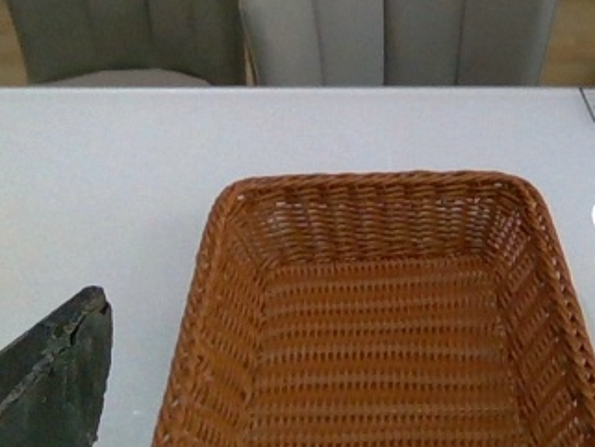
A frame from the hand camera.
Find how much the basket at x=386, y=407 is above or below the end effector axis, per the wrist camera. Give it in inches. Use signs: + is up.
Answer:
-12.1
how far ahead along the gripper direction is the basket at x=386, y=407
Give it in inches.
Answer:
9.7
